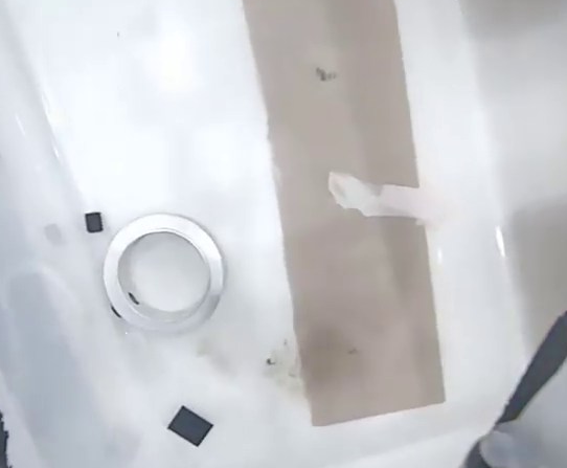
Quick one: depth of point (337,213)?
0.216 m
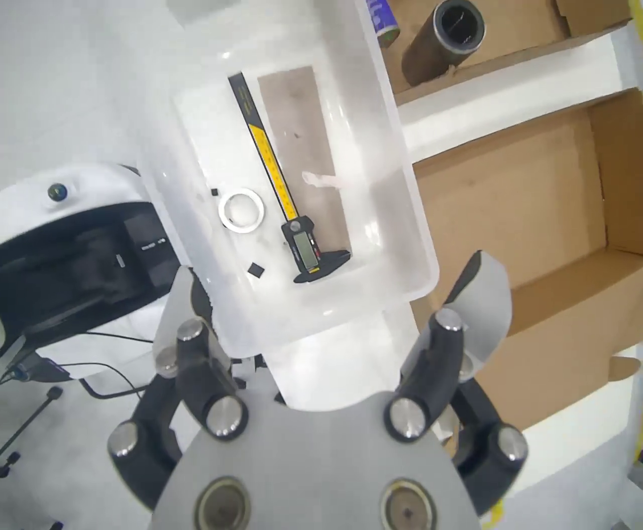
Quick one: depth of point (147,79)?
0.233 m
